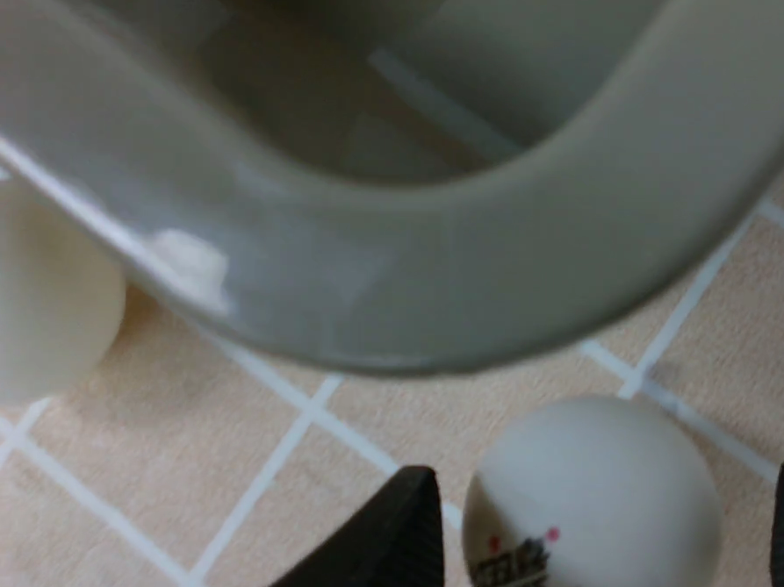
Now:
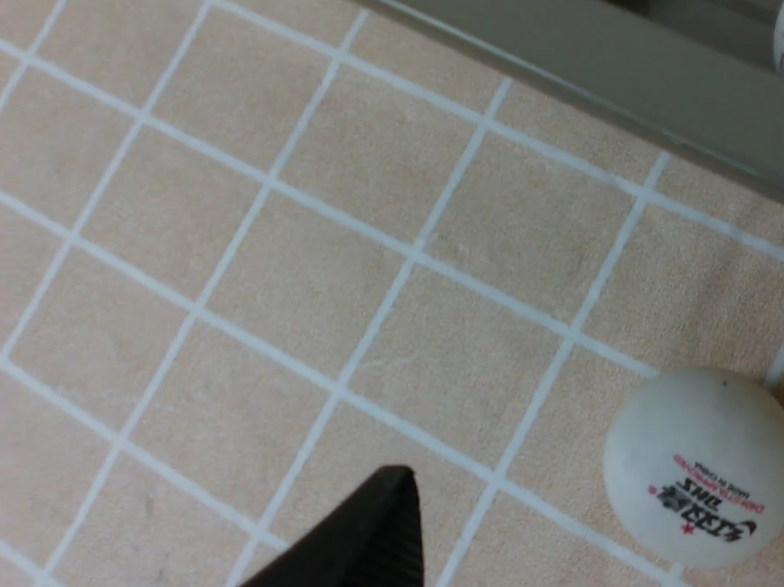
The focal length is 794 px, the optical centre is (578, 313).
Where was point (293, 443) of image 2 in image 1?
out of view
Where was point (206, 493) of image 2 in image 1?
out of view
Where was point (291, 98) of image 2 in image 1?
out of view
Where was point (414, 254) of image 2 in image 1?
out of view
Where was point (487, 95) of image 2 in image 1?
out of view
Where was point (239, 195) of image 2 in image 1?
out of view
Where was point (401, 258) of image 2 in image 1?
out of view
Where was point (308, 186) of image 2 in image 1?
out of view
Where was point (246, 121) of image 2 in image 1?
out of view
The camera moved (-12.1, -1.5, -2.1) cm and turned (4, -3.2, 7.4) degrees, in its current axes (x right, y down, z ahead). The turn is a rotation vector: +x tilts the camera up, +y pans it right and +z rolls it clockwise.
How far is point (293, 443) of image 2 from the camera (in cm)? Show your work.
In image 1: out of view, so can't triangulate
Estimated depth ≈ 20.4 cm
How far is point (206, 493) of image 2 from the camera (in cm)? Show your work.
In image 1: out of view, so can't triangulate
Estimated depth ≈ 20.6 cm
